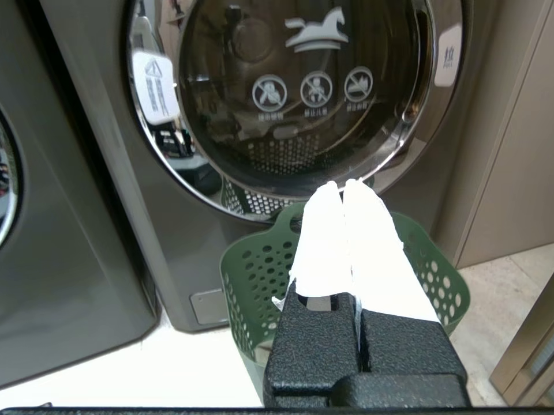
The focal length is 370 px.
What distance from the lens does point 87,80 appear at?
0.518 m

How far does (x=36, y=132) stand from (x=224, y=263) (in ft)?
1.095

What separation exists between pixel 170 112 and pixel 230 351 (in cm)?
55.6

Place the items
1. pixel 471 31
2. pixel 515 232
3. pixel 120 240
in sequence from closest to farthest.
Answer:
pixel 471 31 < pixel 120 240 < pixel 515 232

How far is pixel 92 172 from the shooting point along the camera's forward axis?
2.089 ft

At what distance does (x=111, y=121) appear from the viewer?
0.551 meters

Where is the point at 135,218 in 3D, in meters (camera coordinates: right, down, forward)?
(-0.241, 0.019, 0.670)

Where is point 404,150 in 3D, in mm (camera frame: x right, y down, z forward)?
(241, -108, 685)

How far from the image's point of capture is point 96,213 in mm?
669

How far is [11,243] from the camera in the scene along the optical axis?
628 mm

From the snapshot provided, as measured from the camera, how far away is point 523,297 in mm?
907

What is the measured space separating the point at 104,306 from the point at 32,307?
0.118m

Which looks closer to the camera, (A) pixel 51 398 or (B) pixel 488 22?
(B) pixel 488 22

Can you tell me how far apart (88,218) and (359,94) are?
0.499m

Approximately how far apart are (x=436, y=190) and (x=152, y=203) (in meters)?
0.583

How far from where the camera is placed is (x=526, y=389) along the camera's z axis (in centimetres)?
56.0

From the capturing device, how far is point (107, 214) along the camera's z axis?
685 mm

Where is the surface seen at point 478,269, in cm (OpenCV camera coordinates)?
(55.8, 17.2, 98.6)

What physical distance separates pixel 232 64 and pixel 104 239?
1.287 ft

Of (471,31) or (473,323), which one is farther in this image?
(473,323)

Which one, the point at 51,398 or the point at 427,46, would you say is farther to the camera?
the point at 51,398

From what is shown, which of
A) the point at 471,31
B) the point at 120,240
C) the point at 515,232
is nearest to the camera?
the point at 471,31

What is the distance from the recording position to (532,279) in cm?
94.6
